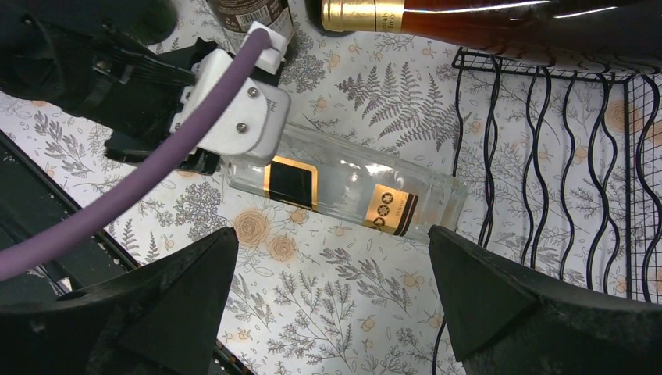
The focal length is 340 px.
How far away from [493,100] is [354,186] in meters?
0.224

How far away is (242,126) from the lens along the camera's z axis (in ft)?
0.565

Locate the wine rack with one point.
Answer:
[562, 148]

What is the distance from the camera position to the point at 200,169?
0.214 m

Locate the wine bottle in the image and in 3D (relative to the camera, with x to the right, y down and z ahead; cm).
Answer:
[343, 183], at (0.7, -0.7, 27.1)

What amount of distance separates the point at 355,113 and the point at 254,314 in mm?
248

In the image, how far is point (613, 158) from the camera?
14.38 inches

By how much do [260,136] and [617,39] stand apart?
24.6cm

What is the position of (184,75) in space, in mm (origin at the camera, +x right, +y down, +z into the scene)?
(-91, -70, 204)

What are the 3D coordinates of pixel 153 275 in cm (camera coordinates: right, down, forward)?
(-4.8, 2.2, 8.8)

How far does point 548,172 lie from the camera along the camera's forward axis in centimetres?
36.7

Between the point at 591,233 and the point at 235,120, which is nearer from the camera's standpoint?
the point at 235,120

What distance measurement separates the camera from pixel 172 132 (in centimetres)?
20.4

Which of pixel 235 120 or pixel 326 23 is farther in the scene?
pixel 326 23

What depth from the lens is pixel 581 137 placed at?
37.2 centimetres

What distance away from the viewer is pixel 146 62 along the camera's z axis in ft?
0.635

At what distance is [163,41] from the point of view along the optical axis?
0.421 meters

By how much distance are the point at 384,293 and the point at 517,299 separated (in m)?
0.287

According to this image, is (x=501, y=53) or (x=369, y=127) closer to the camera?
(x=501, y=53)
